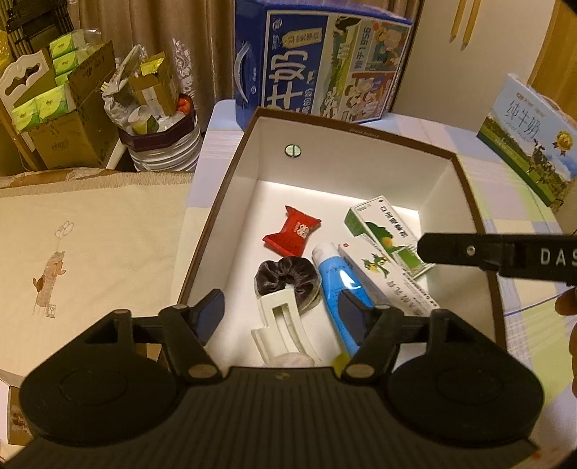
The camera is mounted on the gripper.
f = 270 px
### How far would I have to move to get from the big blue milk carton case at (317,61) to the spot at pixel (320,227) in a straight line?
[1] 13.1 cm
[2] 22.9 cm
2

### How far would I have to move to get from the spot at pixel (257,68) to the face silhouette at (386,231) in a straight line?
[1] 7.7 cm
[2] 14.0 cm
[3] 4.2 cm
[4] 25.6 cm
4

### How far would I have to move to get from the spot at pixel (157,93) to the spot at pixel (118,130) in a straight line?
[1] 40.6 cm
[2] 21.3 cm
2

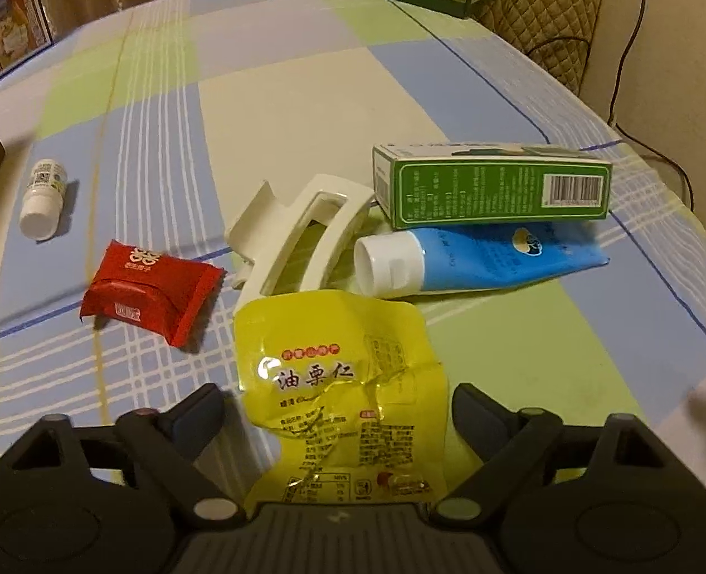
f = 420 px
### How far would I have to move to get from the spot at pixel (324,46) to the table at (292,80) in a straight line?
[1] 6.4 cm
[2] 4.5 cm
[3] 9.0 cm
1

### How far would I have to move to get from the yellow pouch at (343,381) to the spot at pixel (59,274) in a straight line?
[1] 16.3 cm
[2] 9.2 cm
1

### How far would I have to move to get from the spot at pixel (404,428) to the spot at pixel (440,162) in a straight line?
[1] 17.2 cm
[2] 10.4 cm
2

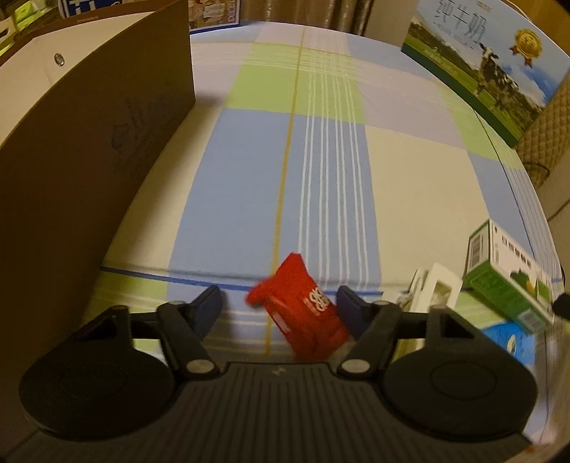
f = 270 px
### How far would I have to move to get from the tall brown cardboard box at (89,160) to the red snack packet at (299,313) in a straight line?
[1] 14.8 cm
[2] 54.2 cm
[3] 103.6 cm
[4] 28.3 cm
1

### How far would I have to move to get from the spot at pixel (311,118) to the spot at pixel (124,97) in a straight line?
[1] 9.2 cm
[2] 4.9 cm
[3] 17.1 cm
3

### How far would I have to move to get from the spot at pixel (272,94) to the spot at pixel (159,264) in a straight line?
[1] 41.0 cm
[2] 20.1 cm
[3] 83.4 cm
2

